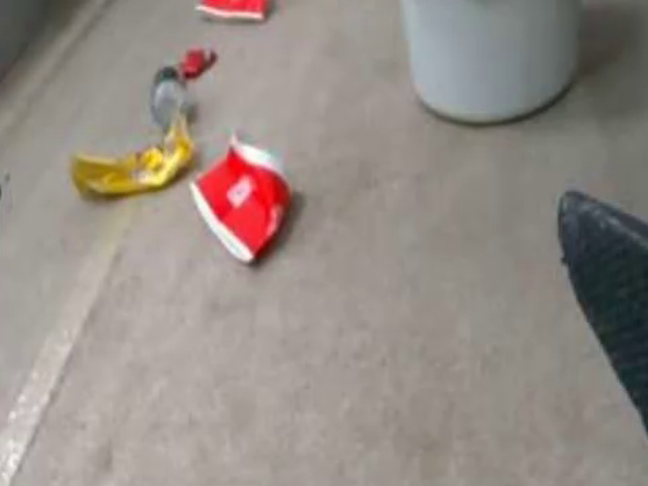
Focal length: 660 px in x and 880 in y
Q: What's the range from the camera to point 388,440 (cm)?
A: approximately 55.8 centimetres
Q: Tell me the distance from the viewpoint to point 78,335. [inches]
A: approximately 28.4 inches
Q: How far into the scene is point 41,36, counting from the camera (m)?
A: approximately 1.439 metres
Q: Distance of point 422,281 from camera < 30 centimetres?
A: no
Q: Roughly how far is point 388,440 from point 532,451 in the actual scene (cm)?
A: approximately 10.8 centimetres
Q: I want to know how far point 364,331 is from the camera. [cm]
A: approximately 64.9 centimetres
